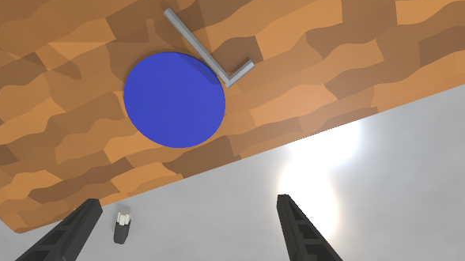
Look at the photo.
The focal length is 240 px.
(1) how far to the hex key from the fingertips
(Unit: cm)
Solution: 10.9
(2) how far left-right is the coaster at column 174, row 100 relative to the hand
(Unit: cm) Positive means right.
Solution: -2.2
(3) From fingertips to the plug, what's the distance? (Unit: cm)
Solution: 17.0
